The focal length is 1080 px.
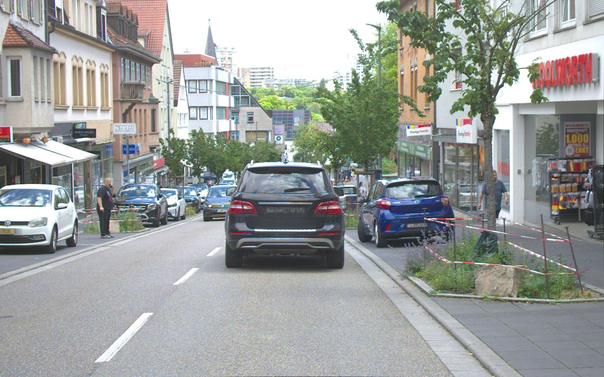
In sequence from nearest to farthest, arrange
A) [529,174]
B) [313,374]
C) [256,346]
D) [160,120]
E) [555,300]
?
1. [313,374]
2. [256,346]
3. [555,300]
4. [529,174]
5. [160,120]

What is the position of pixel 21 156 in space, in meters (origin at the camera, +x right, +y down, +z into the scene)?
(-9.34, -0.93, 36.14)

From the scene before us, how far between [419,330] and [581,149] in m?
15.9

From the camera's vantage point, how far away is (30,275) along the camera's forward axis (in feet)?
56.6

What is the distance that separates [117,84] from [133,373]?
166 ft

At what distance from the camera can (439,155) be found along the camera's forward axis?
46.3 meters

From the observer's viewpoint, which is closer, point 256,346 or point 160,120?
point 256,346

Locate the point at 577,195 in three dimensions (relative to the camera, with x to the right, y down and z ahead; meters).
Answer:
(6.44, 0.25, 25.03)

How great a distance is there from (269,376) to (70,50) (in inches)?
1523

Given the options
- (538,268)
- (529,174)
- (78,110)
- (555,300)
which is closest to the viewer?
(555,300)

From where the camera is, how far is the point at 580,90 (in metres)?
23.1

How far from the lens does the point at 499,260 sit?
44.7 feet

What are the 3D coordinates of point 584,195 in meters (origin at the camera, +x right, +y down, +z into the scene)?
(6.60, 0.25, 25.01)

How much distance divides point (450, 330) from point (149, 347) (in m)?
2.97

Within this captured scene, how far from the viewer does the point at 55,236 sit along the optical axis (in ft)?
73.8

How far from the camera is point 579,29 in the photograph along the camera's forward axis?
2319 centimetres

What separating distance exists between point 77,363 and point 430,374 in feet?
9.29

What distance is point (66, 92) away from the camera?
4464cm

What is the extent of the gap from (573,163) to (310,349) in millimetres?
17004

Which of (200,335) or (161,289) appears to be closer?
(200,335)

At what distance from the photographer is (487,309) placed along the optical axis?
1184 cm

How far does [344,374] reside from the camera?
325 inches

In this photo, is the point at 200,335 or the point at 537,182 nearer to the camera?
the point at 200,335
